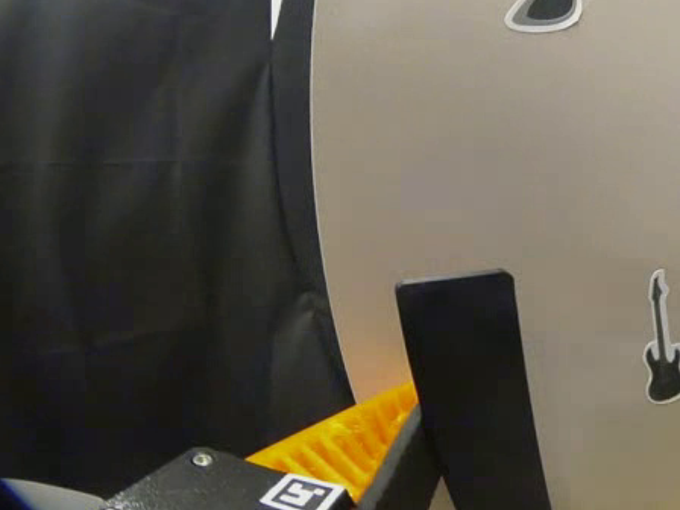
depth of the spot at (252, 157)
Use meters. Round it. 1.24 m
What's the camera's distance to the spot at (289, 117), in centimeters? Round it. 121 cm
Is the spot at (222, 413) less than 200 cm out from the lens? yes
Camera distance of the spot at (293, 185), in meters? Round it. 1.22 m
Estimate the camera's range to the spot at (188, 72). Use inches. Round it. 44 in
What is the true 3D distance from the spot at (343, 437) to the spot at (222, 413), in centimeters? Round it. 121 cm
